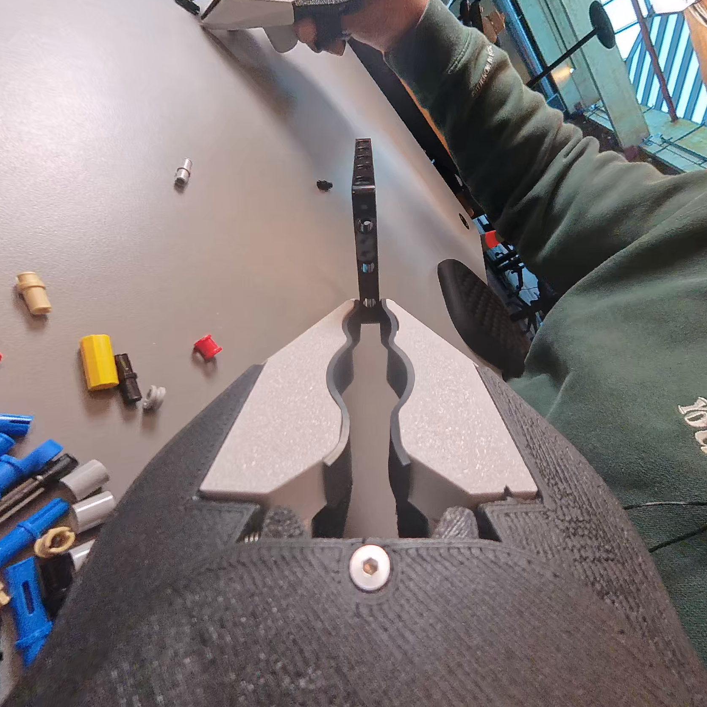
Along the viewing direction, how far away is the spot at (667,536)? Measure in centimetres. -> 20.9 cm.
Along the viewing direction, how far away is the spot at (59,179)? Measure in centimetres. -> 12.7 cm.
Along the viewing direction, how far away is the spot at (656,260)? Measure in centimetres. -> 28.4 cm.
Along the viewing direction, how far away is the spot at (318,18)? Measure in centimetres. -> 25.0 cm.
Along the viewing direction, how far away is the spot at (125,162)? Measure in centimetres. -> 14.9 cm.
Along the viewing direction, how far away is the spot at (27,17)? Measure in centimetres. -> 14.3 cm.
